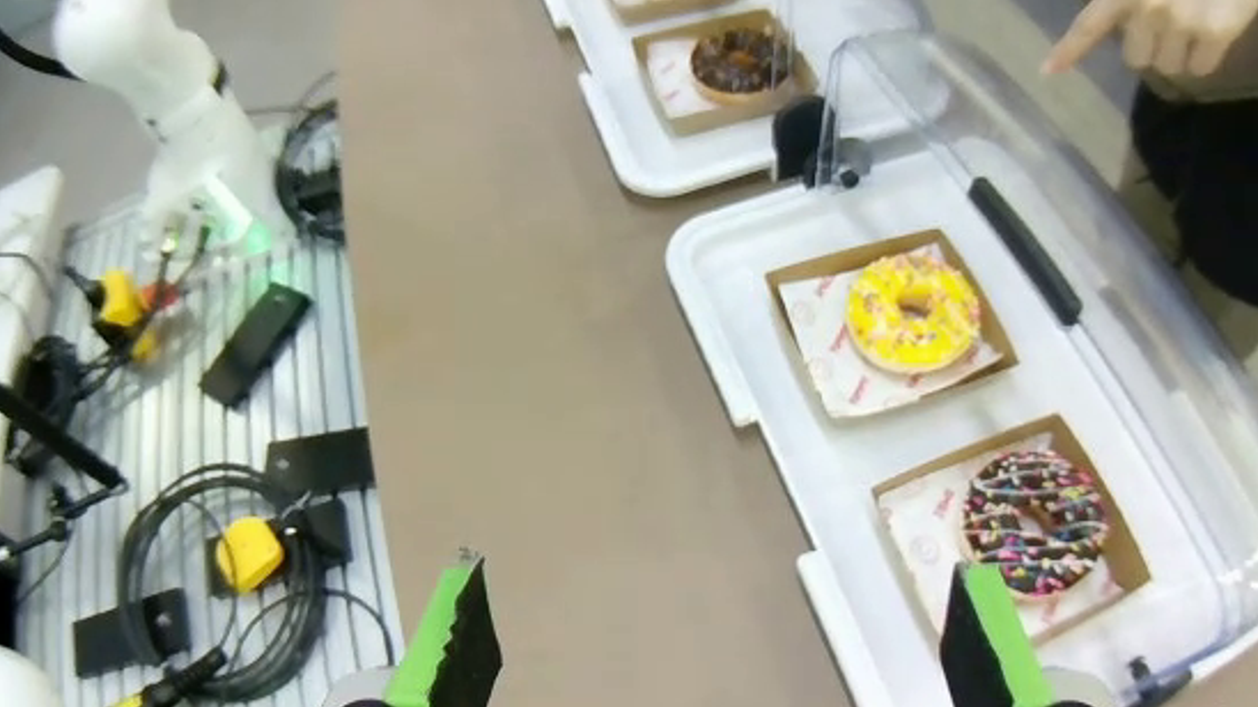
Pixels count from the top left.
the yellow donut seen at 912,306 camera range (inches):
22.2
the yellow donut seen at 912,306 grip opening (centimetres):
9.2
